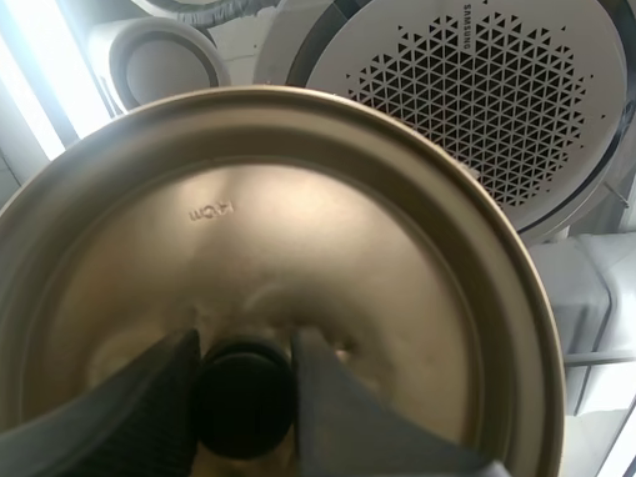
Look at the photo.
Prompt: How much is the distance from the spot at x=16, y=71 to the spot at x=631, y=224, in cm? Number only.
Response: 222.2

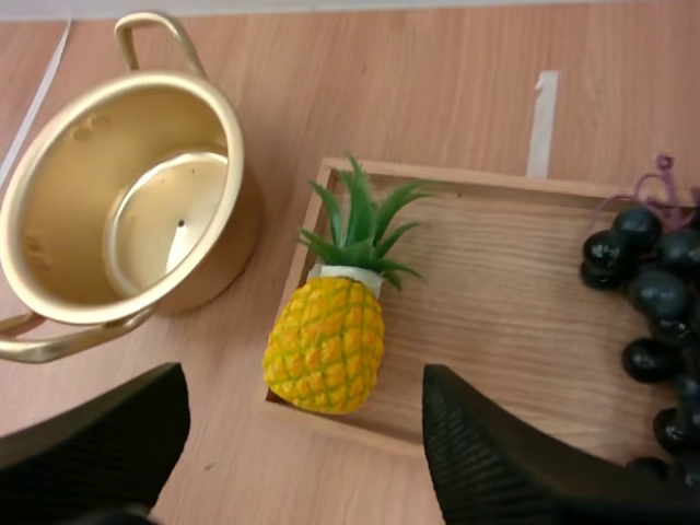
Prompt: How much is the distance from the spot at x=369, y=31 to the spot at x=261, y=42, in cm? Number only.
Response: 9.2

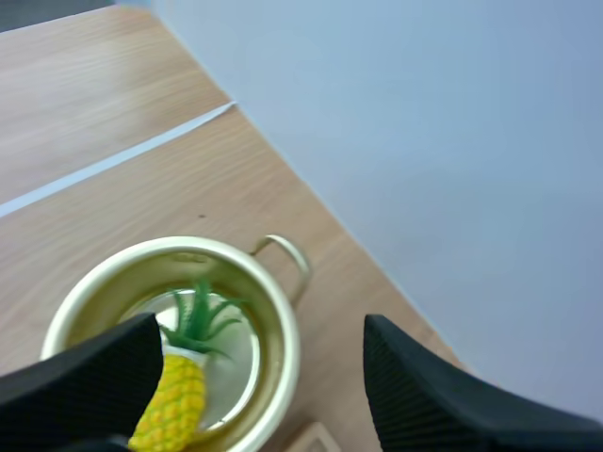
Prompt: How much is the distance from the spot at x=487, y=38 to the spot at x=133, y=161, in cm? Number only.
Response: 34.8

